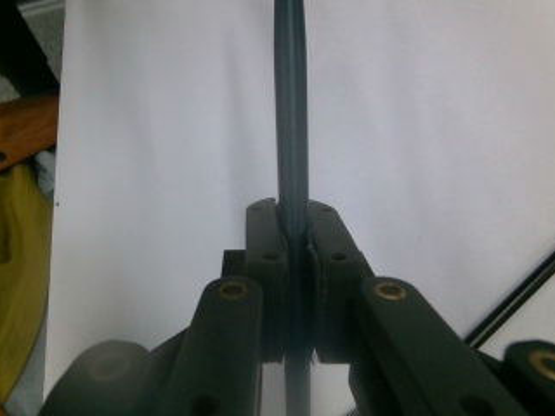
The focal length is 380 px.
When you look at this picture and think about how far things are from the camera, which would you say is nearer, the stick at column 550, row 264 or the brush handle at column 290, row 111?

The brush handle

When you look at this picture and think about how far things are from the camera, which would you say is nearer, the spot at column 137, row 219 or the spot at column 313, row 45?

The spot at column 137, row 219

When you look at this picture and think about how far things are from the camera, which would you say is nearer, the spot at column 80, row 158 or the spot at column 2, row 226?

The spot at column 80, row 158

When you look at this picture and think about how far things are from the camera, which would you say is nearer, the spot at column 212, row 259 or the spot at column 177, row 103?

The spot at column 212, row 259

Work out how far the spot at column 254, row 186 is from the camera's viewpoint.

19.0cm

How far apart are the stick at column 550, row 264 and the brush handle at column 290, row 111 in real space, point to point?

14.8cm

